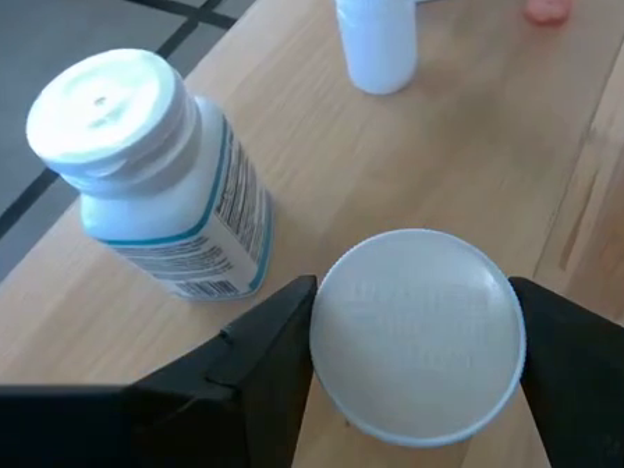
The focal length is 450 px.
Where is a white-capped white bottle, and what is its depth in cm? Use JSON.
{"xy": [135, 139], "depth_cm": 10.9}
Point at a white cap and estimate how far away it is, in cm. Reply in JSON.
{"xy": [107, 107], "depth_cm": 11.5}
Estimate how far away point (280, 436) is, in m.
0.076
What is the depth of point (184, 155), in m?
0.122
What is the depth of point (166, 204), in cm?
12.4
